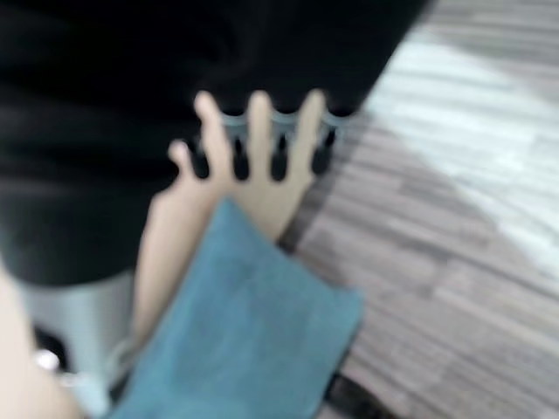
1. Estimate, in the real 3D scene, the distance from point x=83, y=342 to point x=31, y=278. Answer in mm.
Point x=31, y=278 lies at a distance from point x=83, y=342 of about 38 millimeters.
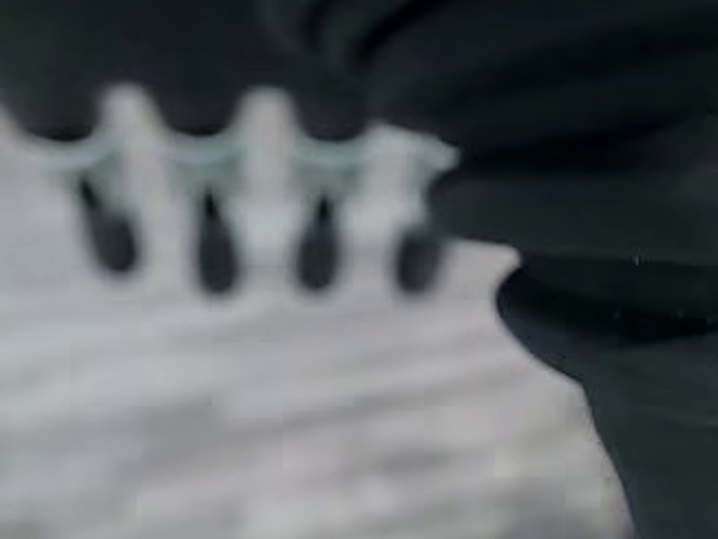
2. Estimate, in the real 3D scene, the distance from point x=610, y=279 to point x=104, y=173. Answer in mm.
Point x=104, y=173 lies at a distance from point x=610, y=279 of about 93 millimeters.
